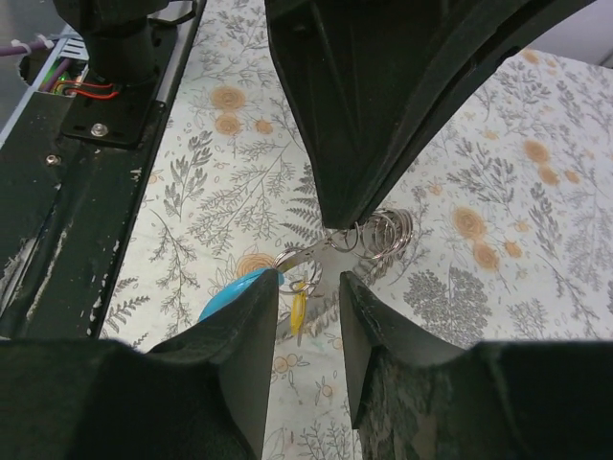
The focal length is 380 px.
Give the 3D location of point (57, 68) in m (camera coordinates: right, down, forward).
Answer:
(-0.267, -0.175, 0.392)

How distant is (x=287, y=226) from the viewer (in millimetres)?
358

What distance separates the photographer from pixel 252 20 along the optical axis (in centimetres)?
49.8

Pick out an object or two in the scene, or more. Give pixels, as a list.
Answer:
- yellow key (299, 312)

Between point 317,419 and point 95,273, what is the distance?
20.9 cm

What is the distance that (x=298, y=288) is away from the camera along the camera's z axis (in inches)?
12.93

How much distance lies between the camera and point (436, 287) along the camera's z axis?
36.0 cm

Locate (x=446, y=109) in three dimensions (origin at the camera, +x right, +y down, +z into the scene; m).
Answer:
(0.044, -0.040, 0.120)

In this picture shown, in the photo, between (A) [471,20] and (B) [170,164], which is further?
(B) [170,164]

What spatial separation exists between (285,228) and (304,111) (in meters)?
0.225

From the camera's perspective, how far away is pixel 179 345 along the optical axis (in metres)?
0.075

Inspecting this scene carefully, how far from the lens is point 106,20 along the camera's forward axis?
30.0 cm

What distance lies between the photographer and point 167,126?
38.5cm

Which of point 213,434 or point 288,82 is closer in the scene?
point 213,434

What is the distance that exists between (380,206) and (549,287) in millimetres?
196

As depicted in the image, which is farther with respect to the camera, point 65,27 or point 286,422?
point 65,27

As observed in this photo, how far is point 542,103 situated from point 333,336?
490 mm

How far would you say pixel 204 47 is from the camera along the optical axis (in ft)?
1.490
